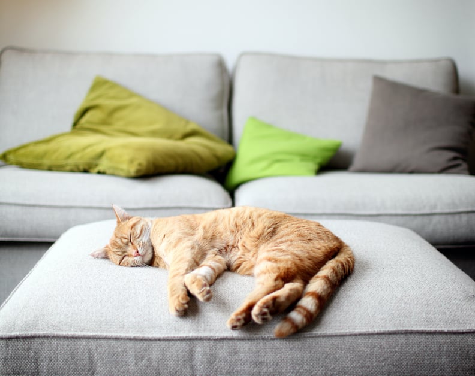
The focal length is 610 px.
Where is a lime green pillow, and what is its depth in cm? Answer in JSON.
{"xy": [277, 153], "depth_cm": 202.1}
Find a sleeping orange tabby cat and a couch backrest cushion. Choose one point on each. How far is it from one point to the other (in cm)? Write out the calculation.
Sleeping orange tabby cat: at (242, 252), depth: about 130.0 cm
Couch backrest cushion: at (323, 93), depth: about 221.1 cm
Difference across the image: about 56.7 cm
Depth difference = 221.1 - 130.0 = 91.1 cm
Straight-line distance = sqrt(difference across the image^2 + depth difference^2) = sqrt(56.7^2 + 91.1^2) = 107.3 cm
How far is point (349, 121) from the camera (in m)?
2.193
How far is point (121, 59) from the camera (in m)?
2.201
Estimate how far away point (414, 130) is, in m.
2.052
